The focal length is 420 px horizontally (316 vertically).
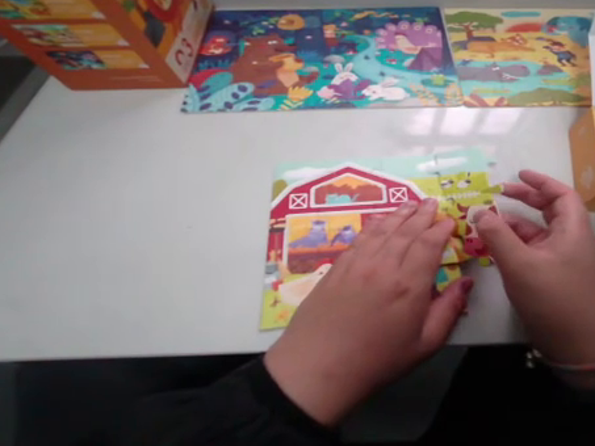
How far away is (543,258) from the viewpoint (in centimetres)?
26.9

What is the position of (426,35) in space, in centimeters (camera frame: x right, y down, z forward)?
(15.8, -31.4, 46.4)

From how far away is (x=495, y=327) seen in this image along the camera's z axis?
0.34 m

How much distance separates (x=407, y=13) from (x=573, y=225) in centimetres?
43.4

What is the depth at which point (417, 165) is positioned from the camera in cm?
39.7

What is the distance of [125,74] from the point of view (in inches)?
18.03

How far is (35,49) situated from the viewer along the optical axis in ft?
1.40

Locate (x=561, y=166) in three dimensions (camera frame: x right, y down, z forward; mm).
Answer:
(259, -66, 375)

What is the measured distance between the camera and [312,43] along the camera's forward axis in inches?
19.03

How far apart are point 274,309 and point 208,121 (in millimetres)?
253

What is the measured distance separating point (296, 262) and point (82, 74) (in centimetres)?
35.0

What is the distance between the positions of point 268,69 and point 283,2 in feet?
0.54

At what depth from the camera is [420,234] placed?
0.33m

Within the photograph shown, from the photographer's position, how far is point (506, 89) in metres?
0.41

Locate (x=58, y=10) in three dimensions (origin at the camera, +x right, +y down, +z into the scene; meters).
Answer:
(-0.205, -0.240, 0.361)

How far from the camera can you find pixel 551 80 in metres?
0.41
